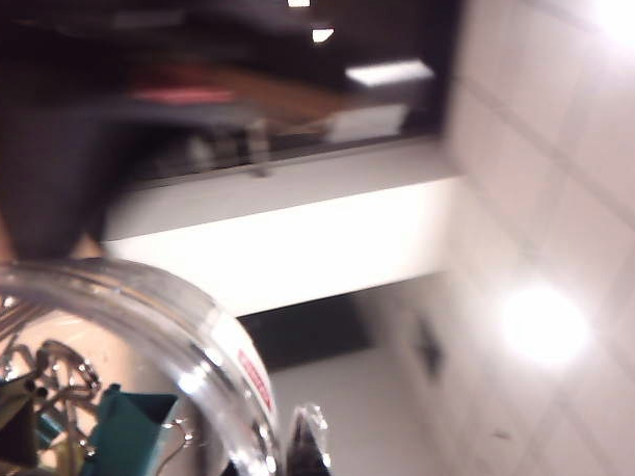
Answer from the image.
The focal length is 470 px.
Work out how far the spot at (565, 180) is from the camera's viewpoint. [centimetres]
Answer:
222.3 cm
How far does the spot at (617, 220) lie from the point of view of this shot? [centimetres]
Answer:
196.8 cm
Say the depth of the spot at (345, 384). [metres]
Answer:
5.108 m
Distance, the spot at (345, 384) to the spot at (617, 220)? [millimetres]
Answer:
3673 mm
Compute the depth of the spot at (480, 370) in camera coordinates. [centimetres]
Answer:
335.4 cm
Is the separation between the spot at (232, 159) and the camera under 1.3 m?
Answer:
nope
